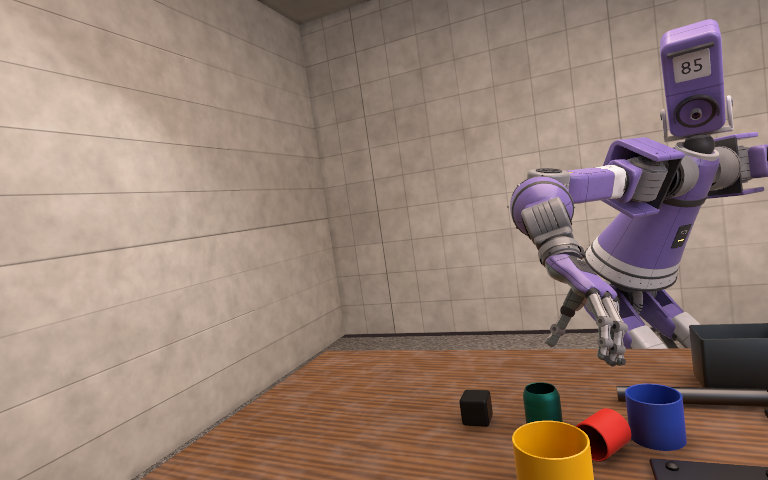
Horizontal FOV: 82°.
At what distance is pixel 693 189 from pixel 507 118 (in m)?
2.436

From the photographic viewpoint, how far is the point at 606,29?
10.367ft

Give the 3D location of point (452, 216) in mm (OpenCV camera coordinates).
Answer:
(574, -197, 3737)

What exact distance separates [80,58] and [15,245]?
0.961m

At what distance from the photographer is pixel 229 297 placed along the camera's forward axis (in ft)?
9.548

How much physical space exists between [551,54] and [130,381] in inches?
135.27

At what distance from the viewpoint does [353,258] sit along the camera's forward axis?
413.6 cm

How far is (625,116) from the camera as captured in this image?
125.11 inches

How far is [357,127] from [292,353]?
2.006m

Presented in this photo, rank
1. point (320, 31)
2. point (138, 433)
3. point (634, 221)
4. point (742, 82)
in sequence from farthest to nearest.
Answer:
point (320, 31) → point (742, 82) → point (138, 433) → point (634, 221)

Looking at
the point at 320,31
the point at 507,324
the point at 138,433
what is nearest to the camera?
the point at 138,433

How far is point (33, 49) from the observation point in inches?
77.47

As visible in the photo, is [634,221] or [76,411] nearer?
[634,221]

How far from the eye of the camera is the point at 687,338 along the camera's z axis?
136.7 centimetres

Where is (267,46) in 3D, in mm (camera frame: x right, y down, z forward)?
(-936, -1555, 3586)

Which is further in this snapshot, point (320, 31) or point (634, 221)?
point (320, 31)

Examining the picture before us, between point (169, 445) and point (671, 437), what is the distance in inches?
97.53

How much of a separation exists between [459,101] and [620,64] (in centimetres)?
116.0

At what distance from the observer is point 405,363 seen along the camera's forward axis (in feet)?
3.854

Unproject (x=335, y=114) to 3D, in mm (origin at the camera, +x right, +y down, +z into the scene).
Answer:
(-439, -1135, 4035)

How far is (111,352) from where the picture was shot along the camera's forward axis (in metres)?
2.150

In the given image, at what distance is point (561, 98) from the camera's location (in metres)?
3.320

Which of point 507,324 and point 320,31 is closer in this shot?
point 507,324
